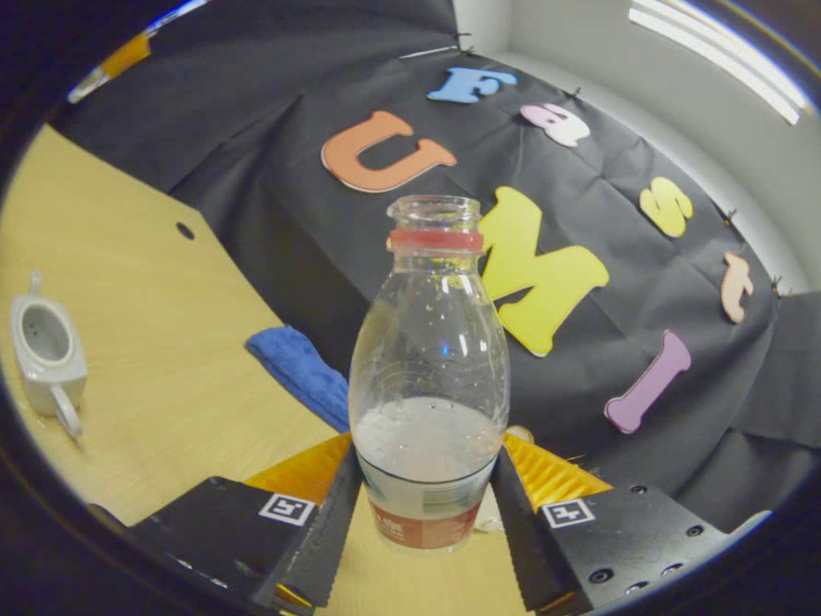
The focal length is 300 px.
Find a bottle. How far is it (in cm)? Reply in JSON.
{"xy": [426, 395], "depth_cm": 9.3}
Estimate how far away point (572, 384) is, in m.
0.553
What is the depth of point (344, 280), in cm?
59.8
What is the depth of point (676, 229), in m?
0.671
